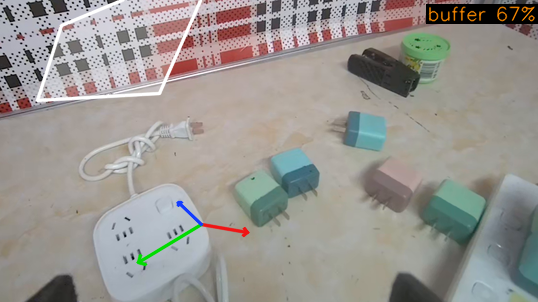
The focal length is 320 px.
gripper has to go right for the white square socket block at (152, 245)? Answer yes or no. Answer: no
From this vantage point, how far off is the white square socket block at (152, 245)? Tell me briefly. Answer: Looks like 29.7 centimeters.
